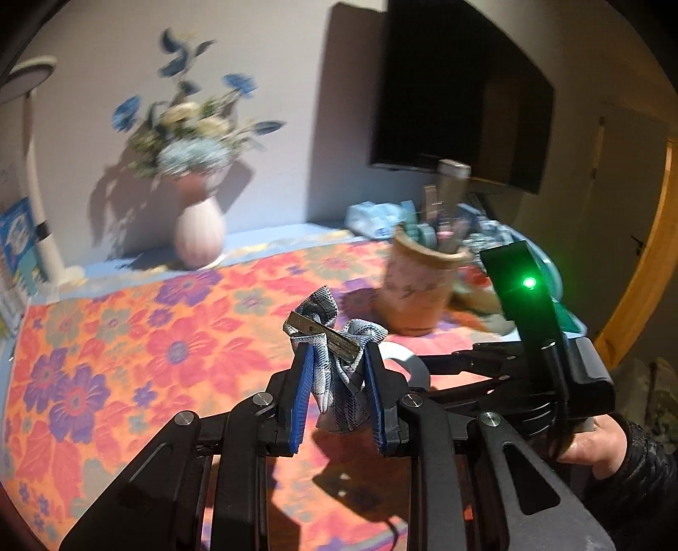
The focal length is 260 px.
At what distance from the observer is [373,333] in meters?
0.126

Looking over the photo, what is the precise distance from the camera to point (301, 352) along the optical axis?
10.9 centimetres

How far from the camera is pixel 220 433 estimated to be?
6.5 cm

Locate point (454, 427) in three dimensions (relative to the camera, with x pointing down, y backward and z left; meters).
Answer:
(0.046, -0.067, -0.037)

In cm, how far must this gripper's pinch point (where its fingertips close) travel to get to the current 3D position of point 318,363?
1.6

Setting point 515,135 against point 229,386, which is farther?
point 515,135

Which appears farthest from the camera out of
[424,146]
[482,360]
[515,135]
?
[515,135]

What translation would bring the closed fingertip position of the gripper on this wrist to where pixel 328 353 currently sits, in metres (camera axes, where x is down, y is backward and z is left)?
(-0.001, 0.008, 0.004)

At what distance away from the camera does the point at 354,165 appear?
1.892 ft

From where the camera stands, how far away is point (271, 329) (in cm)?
31.1

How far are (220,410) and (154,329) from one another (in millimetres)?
156

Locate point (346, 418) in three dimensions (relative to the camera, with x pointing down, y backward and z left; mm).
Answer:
(62, -108, -5)

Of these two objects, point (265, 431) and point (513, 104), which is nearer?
point (265, 431)

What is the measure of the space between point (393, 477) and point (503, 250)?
0.197 metres

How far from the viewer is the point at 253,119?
39.7 cm

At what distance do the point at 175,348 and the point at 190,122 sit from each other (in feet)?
1.071

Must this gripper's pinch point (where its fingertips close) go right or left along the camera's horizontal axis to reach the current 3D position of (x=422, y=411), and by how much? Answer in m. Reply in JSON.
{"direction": "right", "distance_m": 0.027}

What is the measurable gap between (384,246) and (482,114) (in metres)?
0.493

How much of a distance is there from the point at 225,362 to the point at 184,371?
4.9 cm

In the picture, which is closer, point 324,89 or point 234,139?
point 234,139

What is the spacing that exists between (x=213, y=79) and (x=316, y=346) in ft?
1.639

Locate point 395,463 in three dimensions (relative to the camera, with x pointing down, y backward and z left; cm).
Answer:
(16.0, -18.5, -5.2)

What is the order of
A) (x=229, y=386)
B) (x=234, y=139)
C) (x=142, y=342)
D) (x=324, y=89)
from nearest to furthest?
(x=229, y=386) < (x=142, y=342) < (x=234, y=139) < (x=324, y=89)

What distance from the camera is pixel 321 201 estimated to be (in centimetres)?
59.4

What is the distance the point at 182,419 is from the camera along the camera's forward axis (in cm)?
6.3

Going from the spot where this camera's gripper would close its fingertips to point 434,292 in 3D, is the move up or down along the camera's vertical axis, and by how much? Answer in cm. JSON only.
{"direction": "up", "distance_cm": 2.4}

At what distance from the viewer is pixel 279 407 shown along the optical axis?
0.075m
